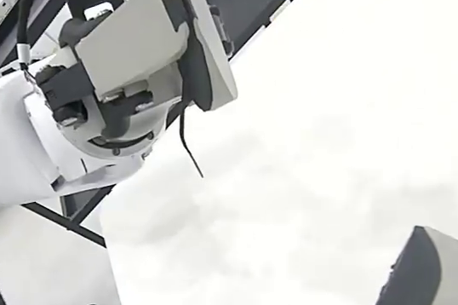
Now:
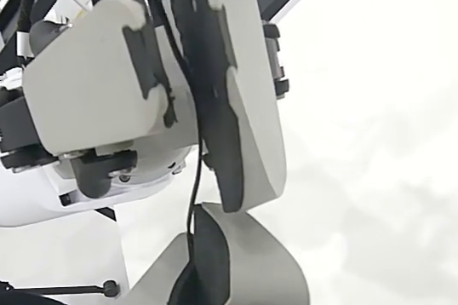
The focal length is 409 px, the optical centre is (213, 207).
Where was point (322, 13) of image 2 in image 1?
[280, 42]
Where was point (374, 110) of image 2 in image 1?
[328, 119]
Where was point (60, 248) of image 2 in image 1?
[39, 277]
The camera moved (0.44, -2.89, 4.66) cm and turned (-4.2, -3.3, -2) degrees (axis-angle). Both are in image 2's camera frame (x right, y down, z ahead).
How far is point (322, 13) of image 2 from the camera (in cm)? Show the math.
In image 1: (280, 42)
Lens distortion: too large to triangulate
Depth ≈ 41.4 cm
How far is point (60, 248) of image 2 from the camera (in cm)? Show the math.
In image 1: (39, 277)
Lens distortion: small
With the camera's turn undone = (39, 277) rotated by (4.2, 3.3, 2) degrees = (66, 240)
Shift in y = 240 - 248 = -8 px, too small to triangulate
Depth ≈ 164.8 cm
